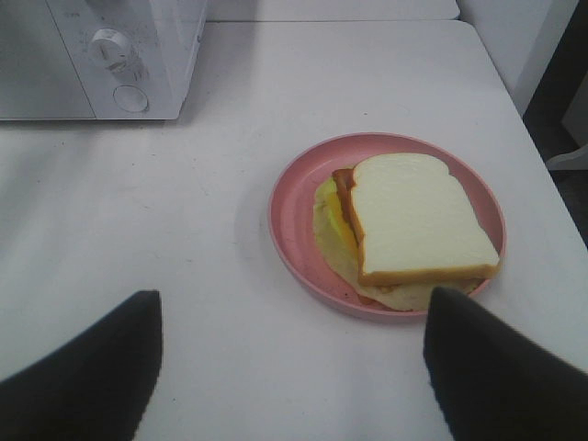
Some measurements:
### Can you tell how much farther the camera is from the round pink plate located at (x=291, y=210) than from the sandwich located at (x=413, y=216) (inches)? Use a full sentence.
The round pink plate located at (x=291, y=210) is more remote from the camera than the sandwich located at (x=413, y=216) by 2.3 inches.

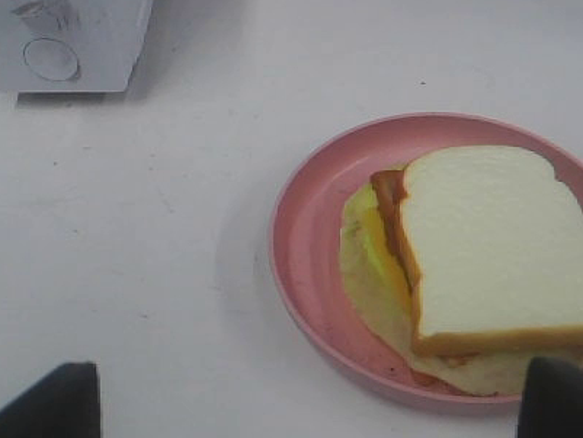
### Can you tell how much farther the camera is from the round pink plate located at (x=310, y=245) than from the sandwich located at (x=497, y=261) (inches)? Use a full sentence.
The round pink plate located at (x=310, y=245) is more remote from the camera than the sandwich located at (x=497, y=261) by 2.6 inches.

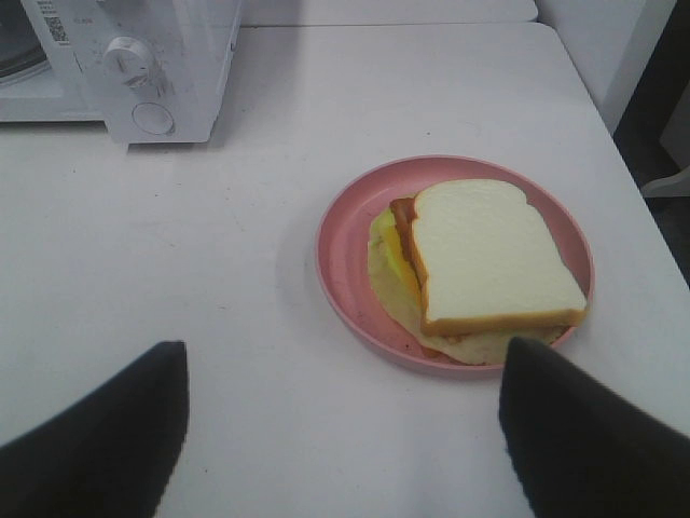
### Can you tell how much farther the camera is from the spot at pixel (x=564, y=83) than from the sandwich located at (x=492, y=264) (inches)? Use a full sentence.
The spot at pixel (x=564, y=83) is more remote from the camera than the sandwich located at (x=492, y=264) by 9.1 inches.

